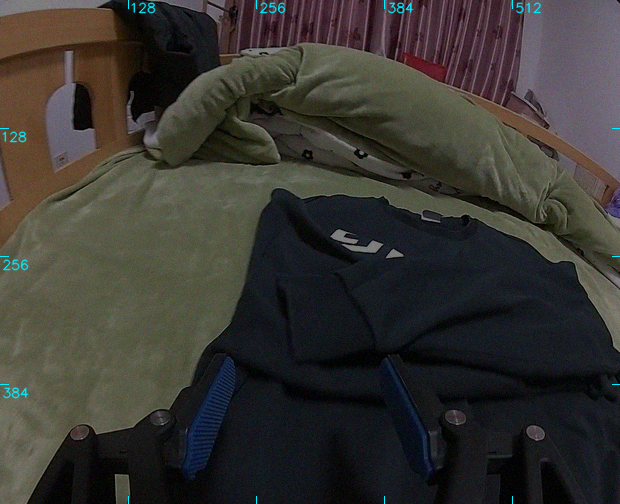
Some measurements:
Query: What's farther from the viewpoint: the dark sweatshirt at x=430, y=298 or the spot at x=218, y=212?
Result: spot at x=218, y=212
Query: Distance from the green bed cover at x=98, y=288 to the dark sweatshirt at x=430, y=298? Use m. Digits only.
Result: 0.32
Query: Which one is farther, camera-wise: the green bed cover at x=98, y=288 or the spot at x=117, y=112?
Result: spot at x=117, y=112
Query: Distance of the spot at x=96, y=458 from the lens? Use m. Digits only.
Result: 0.05
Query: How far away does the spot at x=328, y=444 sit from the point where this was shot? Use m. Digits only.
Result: 0.15
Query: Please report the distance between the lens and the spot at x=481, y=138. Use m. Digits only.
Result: 0.48
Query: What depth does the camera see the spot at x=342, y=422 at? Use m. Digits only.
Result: 0.16
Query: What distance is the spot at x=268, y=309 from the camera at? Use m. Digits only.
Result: 0.22
